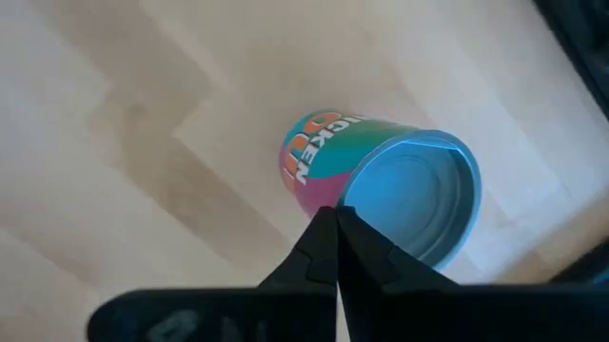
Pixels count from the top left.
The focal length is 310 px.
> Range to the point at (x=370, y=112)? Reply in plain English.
The point at (x=370, y=112) appears at a camera distance of 22.3 centimeters.
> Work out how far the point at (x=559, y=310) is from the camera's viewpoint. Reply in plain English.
The z-distance from the camera to the point at (x=559, y=310) is 3.4 centimeters.
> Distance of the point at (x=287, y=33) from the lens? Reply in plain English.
Seen from the camera, the point at (x=287, y=33) lies at a depth of 20.5 centimeters.
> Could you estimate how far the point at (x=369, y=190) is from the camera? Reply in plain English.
From the viewpoint of this photo, the point at (x=369, y=190) is 13.2 centimeters away.
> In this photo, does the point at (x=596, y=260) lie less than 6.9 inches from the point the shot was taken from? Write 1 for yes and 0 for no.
0
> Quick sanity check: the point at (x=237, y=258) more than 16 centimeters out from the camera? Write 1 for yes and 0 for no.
1
